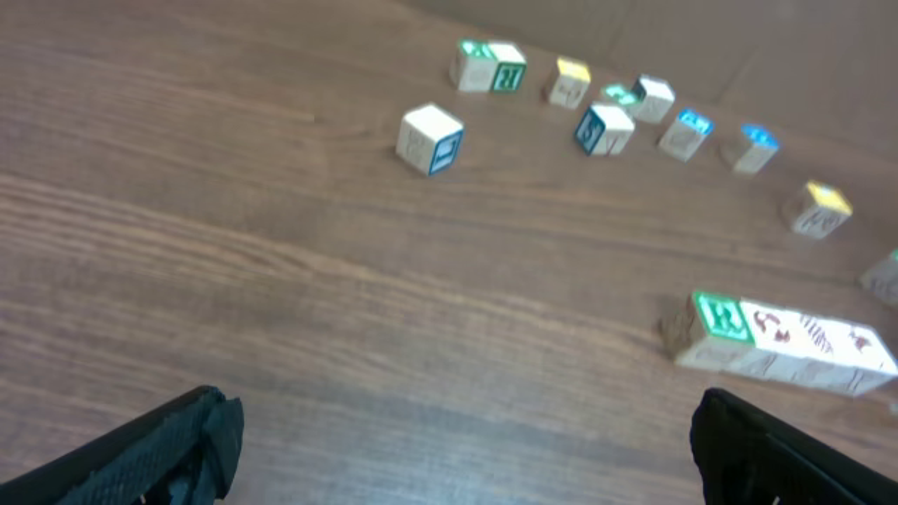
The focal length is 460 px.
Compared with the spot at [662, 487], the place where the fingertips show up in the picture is higher.
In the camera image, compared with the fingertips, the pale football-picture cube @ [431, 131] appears higher.
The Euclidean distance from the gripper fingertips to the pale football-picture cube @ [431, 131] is 0.22 m.
